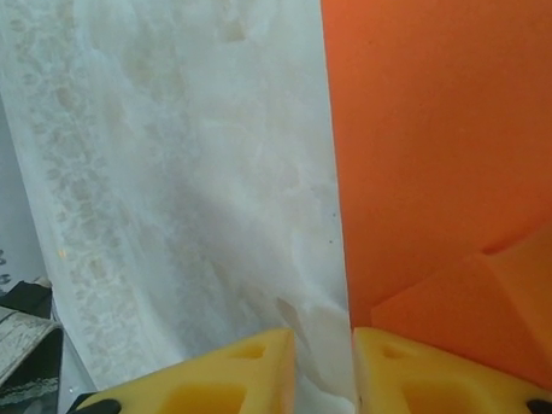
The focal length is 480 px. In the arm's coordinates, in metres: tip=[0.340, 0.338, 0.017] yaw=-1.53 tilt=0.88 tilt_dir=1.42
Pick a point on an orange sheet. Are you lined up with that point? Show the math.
Orange sheet: at (500, 89)
Where the gripper would land, going straight down: (356, 333)
Gap right in the picture ≈ 0.028 m
Gap up in the picture ≈ 0.054 m
Picture right, in the arm's axes = (cos(yaw), sin(yaw)) = (cos(-1.53), sin(-1.53)) = (0.041, -0.999)
Picture up, in the arm's axes = (-sin(yaw), cos(yaw)) = (0.999, 0.041)
Move = gap right · picture right + gap up · picture up = 0.028 · (0.041, -0.999) + 0.054 · (0.999, 0.041) = (0.055, -0.026) m
New position = tip + move = (0.340, 0.338) + (0.055, -0.026) = (0.395, 0.312) m
Distance to move = √(0.055² + (-0.026)²) = 0.061 m
Lined up (within 0.02 m)? 0.061 ≥ 0.02, so no
